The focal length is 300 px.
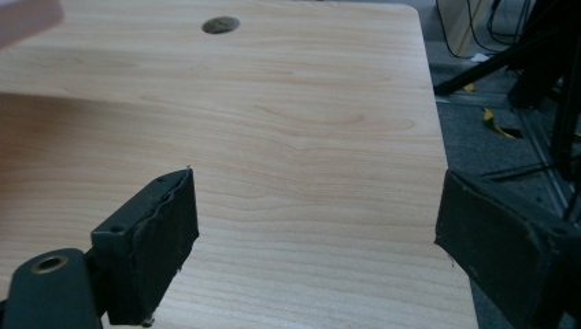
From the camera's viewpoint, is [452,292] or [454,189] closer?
[454,189]

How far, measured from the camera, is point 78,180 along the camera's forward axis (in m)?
0.228

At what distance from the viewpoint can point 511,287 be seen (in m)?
0.067

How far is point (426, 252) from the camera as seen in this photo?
17.8cm

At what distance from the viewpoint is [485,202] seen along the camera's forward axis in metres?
0.073

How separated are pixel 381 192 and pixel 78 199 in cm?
21.8

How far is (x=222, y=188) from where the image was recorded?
21.6 centimetres

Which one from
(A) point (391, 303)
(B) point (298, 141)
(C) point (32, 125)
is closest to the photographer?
(A) point (391, 303)

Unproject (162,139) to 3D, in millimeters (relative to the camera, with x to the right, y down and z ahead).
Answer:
(-109, -21, 254)

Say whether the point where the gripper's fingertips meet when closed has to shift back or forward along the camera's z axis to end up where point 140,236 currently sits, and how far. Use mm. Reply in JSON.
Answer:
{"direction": "back", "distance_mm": 49}

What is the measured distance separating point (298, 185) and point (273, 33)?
0.775 feet

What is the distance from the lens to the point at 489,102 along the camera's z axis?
1.085 metres

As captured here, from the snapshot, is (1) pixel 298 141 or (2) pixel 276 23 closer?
(1) pixel 298 141

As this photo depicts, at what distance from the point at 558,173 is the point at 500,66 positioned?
36.6 centimetres

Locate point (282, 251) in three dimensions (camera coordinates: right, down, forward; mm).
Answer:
(-4, 54, 183)

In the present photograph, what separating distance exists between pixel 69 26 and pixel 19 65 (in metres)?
0.098

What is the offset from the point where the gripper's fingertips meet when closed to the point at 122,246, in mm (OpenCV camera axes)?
(-43, 10, -52)

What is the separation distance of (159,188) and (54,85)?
1.087 ft

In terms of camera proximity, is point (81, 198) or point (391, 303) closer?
point (391, 303)

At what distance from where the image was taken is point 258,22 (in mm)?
392

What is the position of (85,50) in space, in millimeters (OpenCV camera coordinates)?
(-251, -140, 363)

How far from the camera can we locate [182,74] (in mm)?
318

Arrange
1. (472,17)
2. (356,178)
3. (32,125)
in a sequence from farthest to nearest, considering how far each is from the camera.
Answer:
(472,17), (32,125), (356,178)

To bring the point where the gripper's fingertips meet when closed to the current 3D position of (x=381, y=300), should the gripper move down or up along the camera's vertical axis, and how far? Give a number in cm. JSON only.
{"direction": "down", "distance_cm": 6.8}

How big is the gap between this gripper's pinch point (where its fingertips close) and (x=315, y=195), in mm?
98

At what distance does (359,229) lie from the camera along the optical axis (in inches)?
7.50

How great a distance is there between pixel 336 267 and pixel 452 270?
67mm
